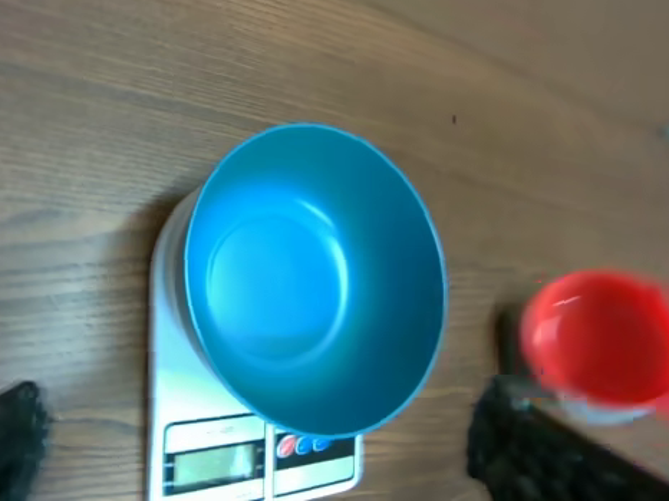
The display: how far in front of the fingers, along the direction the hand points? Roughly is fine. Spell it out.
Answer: one hundred twenty-five millimetres
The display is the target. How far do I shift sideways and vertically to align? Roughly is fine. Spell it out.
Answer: left twenty-five millimetres and down one hundred seventy-four millimetres
